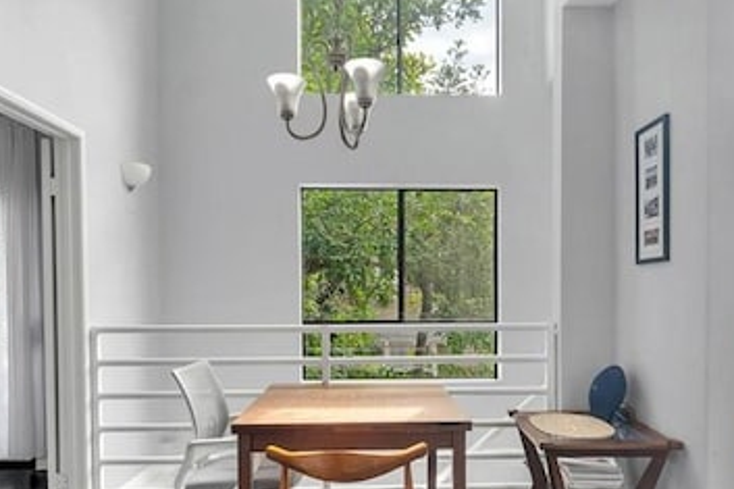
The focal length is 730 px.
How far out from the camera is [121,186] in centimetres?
453

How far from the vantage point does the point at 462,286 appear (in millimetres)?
5699

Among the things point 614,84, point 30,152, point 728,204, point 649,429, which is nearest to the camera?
point 728,204

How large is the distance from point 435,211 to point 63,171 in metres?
2.79

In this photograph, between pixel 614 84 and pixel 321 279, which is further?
pixel 321 279

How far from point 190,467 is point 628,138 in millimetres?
2575

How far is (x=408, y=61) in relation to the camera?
580cm

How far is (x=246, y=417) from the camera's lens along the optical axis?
9.26 ft

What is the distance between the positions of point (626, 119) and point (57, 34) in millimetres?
2804

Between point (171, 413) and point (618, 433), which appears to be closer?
point (618, 433)

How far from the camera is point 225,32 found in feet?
18.4

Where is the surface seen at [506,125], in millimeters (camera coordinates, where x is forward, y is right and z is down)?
(5612, 1069, -897)

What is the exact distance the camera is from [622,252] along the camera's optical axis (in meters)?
3.69

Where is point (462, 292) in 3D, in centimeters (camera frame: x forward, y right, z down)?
(570, 76, 38)

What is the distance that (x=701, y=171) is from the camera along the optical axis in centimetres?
279

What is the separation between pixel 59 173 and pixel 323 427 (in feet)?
6.89

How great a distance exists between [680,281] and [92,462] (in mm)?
3036

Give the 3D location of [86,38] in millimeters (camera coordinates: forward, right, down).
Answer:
(4029, -1493, -1089)

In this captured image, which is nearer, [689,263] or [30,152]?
[689,263]

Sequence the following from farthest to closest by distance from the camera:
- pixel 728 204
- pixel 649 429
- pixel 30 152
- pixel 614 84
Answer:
pixel 30 152 → pixel 614 84 → pixel 649 429 → pixel 728 204

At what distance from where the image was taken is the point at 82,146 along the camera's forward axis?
3880 millimetres

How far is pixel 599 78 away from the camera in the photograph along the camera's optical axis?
383cm

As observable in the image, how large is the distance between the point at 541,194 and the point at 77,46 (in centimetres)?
335
